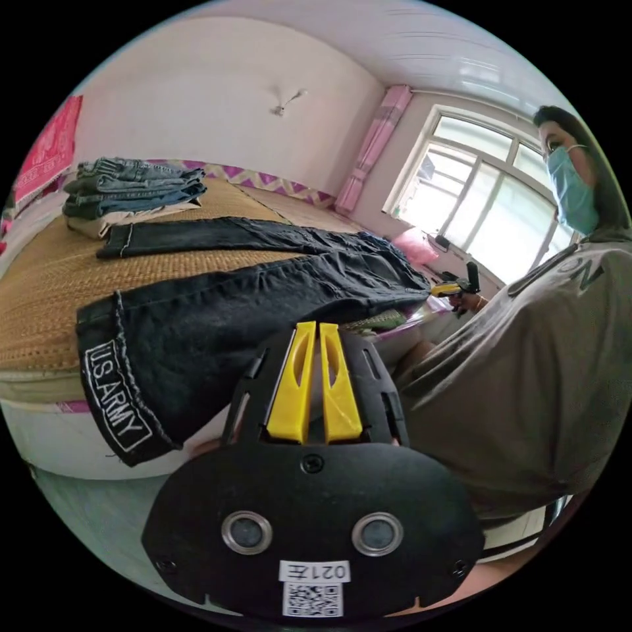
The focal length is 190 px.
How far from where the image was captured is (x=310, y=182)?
244.8 cm

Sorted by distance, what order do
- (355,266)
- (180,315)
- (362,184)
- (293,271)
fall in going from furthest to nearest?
(362,184) > (355,266) > (293,271) > (180,315)

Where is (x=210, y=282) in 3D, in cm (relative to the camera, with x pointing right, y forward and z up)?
(-18.1, 27.8, 6.6)

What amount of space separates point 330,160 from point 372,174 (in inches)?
27.82

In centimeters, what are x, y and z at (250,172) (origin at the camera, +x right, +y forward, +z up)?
(-89.2, 189.4, 198.0)

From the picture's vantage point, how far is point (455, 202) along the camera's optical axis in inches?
67.53

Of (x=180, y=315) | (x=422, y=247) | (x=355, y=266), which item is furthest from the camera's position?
(x=422, y=247)

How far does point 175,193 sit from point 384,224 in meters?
2.657

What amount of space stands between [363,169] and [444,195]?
1.281m

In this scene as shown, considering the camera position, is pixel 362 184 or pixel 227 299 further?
pixel 362 184

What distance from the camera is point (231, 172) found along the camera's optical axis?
1759 millimetres

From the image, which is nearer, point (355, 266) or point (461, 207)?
point (355, 266)

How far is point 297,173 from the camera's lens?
223.9cm

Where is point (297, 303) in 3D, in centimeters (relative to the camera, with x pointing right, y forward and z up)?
(-3.6, 33.4, 3.2)

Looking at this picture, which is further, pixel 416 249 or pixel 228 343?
pixel 416 249

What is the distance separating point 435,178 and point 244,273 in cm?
304.5

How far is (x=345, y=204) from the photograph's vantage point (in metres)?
2.639

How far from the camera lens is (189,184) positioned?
45.0 cm

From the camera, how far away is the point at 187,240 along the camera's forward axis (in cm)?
34.2

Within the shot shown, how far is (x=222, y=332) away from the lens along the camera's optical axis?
0.726 ft

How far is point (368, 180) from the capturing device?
7.816ft

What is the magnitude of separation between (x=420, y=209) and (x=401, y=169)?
66.6cm

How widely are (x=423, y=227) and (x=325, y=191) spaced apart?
169.8 cm
